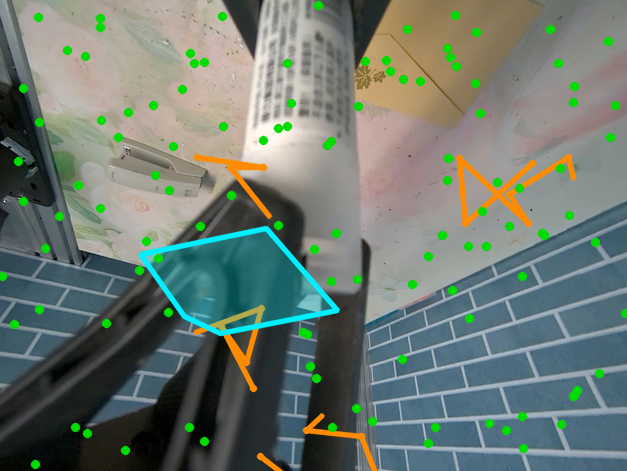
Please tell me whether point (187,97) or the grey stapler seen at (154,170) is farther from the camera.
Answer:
the grey stapler seen at (154,170)
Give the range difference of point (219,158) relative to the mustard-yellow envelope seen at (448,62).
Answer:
97 mm
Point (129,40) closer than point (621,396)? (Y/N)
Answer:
Y
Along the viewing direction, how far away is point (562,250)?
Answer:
452 mm
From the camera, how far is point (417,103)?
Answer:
268 mm
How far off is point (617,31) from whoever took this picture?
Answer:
214 mm
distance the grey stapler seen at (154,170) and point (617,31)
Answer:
476 mm
